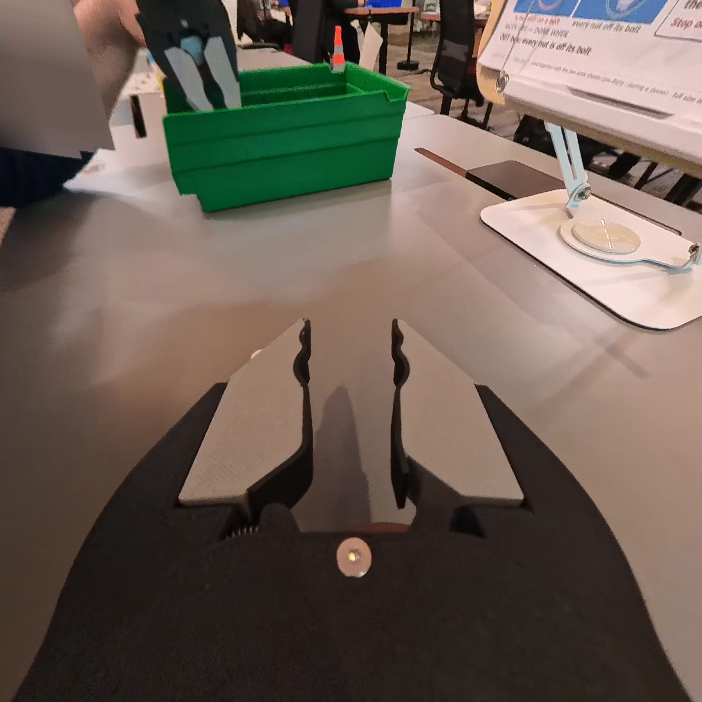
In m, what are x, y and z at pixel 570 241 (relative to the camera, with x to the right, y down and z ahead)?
(0.232, -0.115, 0.315)

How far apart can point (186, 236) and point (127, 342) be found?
16.3cm

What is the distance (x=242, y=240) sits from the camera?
343mm

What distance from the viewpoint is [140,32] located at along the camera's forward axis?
0.339 m

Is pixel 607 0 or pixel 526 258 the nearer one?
pixel 607 0

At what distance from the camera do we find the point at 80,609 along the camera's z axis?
4.7cm

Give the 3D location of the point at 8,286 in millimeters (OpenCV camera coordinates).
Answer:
(-333, -63, 296)

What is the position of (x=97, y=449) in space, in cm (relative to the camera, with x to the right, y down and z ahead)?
(-15.9, 6.2, 19.0)

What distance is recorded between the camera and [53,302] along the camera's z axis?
280 millimetres

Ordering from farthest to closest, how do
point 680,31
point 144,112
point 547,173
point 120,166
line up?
point 144,112
point 120,166
point 547,173
point 680,31

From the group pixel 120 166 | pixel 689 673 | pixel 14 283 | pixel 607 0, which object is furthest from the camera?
pixel 120 166

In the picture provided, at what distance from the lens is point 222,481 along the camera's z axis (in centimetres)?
6.5

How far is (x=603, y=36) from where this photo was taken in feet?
0.676

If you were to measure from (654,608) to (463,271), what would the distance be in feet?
0.841

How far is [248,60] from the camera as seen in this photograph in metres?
1.142

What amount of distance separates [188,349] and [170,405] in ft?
0.167

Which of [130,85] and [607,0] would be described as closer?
[607,0]

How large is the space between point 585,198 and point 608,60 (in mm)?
180

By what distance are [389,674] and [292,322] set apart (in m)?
0.236

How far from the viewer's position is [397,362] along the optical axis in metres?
0.112

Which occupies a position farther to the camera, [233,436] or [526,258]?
[526,258]

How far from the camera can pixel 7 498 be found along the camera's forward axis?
6.78 inches

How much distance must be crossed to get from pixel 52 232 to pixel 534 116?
527 millimetres
